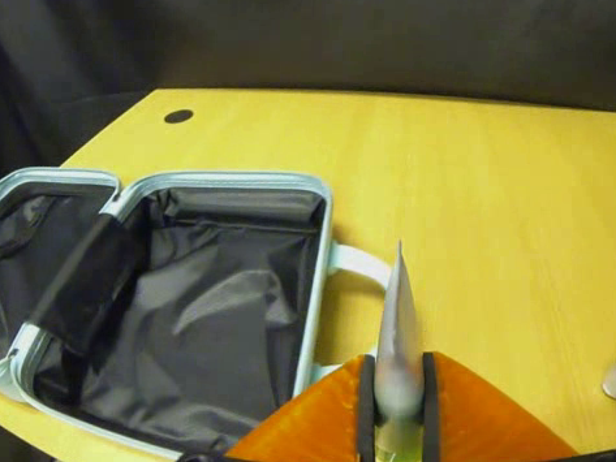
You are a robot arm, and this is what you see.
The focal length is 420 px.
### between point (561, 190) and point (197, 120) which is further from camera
point (197, 120)

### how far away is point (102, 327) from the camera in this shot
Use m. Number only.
0.334

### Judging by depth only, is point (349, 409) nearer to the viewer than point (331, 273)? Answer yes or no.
Yes

